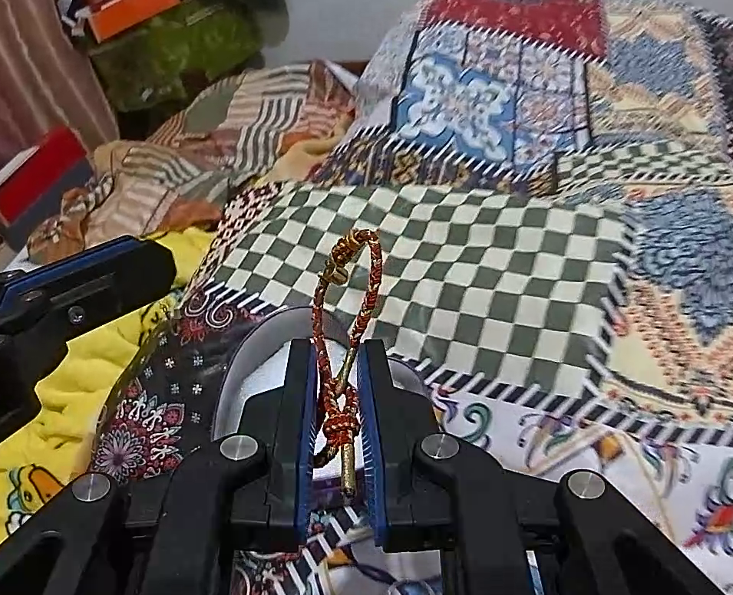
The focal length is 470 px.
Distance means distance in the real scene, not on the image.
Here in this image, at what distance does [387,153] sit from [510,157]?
124 millimetres

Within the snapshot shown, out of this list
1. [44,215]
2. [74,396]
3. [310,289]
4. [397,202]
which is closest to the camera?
[310,289]

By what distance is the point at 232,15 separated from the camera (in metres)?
1.341

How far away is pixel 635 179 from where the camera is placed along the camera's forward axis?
0.323 meters

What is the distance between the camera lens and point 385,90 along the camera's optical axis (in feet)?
1.605

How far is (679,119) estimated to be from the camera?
399 mm

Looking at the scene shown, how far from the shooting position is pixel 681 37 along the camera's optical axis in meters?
0.436

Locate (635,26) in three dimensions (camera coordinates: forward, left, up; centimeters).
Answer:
(47.1, -36.3, 33.6)

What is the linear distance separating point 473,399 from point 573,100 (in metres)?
0.396

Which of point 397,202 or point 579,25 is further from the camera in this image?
point 579,25

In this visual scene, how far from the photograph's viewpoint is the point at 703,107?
39.6 cm

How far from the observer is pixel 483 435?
0.208m

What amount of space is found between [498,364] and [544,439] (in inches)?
1.77

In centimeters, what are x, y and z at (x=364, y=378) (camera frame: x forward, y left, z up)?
(10.6, 0.0, -1.8)

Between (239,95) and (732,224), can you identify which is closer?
(732,224)

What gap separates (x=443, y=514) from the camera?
7.3 cm

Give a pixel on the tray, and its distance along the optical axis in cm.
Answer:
[258, 361], 23.8 cm

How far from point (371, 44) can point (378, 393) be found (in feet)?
5.111
